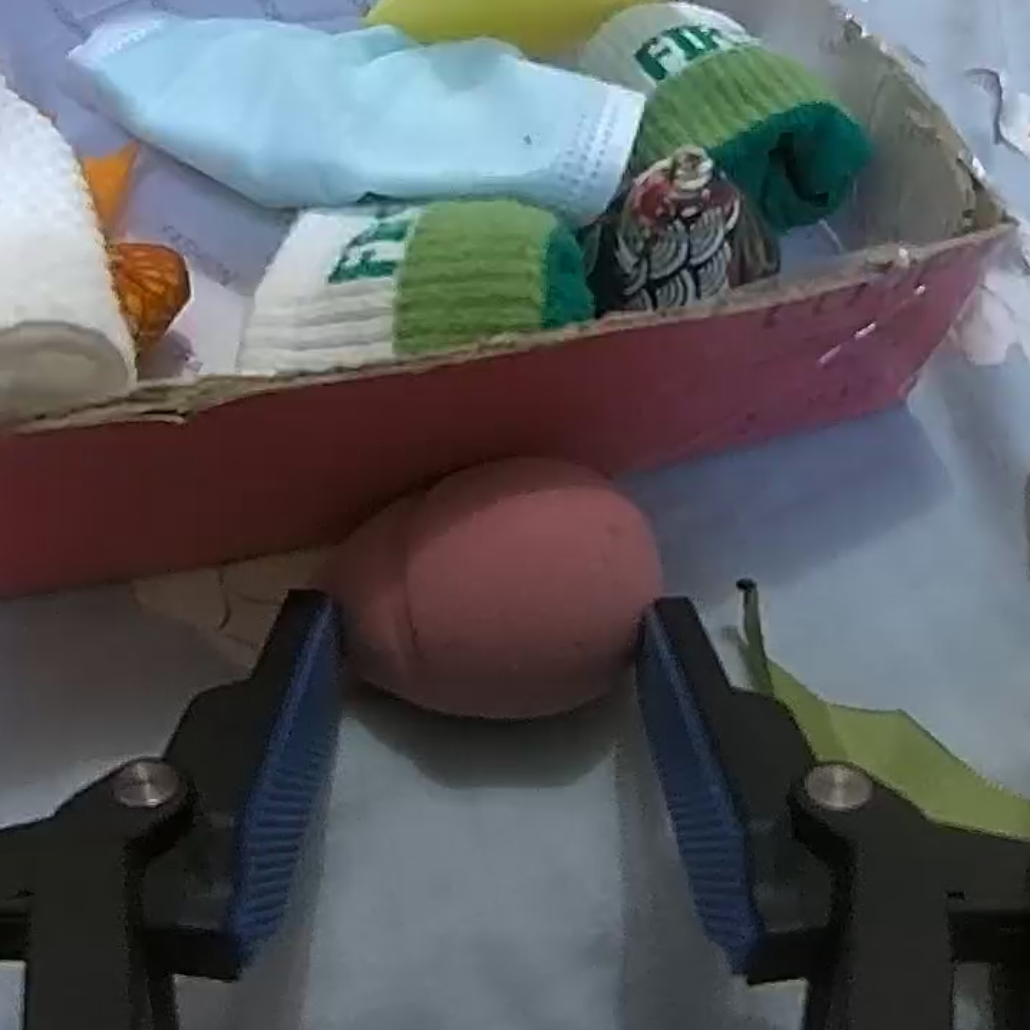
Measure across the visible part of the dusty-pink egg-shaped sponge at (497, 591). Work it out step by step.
Physical size ~ 3.6 cm
Endpoints: (456, 472), (542, 717)
Size in the image = sqrt((542 - 456)**2 + (717 - 472)**2) = 260 px
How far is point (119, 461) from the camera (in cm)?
10.1
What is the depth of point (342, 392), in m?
0.103
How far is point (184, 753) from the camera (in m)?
0.083
